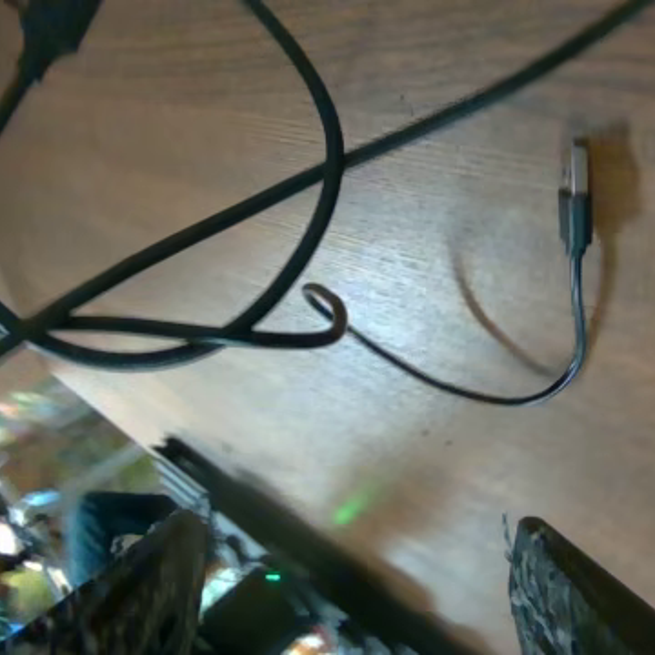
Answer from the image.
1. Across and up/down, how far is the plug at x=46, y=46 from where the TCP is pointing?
Left by 0.215 meters; up by 0.079 meters.
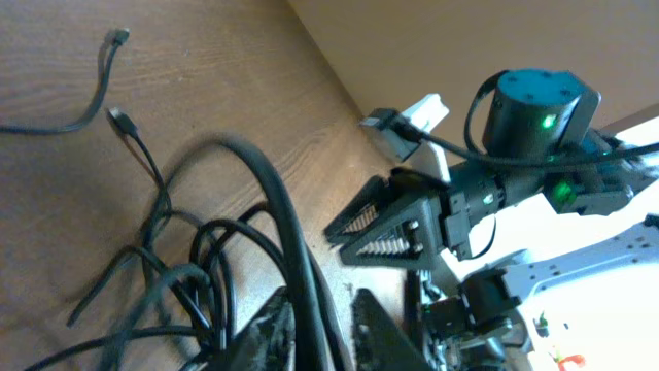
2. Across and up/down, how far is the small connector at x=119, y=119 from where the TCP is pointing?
Left by 0.173 meters; up by 0.002 meters.
